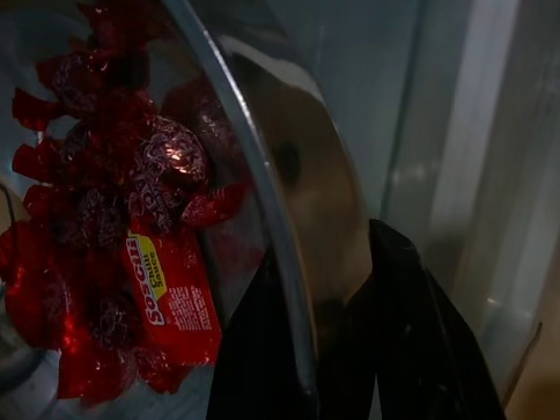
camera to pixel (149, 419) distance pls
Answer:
16.5 cm from the camera.
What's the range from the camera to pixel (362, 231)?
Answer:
Pixel (362, 231) sits about 8.0 cm away.
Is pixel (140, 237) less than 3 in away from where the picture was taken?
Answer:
no
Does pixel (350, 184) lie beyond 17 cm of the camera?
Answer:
no
